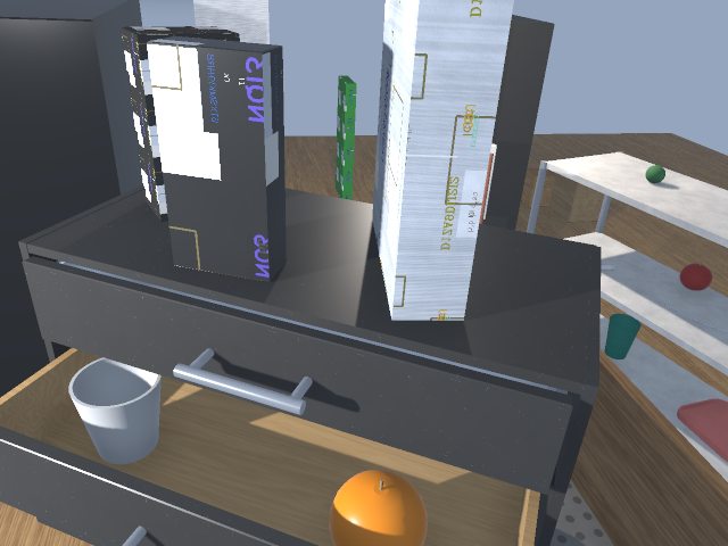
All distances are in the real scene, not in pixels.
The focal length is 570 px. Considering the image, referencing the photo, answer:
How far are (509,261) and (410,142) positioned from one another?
0.686ft

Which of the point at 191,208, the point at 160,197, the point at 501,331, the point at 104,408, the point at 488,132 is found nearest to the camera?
the point at 488,132

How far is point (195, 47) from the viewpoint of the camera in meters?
0.40

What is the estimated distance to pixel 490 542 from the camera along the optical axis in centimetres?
49.1

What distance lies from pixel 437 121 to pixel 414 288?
0.405ft

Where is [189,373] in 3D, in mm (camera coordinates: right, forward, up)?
(-136, 448, -78)

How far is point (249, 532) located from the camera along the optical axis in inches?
15.50

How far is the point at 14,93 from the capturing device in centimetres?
140.2

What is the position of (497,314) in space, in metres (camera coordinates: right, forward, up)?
(0.105, 0.453, -0.033)

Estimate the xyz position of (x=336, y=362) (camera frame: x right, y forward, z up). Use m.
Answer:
(-0.021, 0.434, -0.068)

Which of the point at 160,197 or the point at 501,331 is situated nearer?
the point at 501,331

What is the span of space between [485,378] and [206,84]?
28.8cm

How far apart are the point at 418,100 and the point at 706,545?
25.18 inches

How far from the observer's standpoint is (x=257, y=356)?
1.514 ft

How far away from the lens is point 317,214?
61.3cm

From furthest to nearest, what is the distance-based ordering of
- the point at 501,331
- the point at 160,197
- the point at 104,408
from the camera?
1. the point at 160,197
2. the point at 104,408
3. the point at 501,331

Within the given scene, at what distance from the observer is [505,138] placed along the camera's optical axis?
243.6 cm

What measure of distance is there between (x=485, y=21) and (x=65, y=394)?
1.719 feet

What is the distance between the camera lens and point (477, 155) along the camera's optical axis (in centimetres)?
37.9

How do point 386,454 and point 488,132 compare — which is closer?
point 488,132

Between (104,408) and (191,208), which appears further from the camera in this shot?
(104,408)

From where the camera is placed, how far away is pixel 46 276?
51.1cm

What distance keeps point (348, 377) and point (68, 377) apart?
325mm
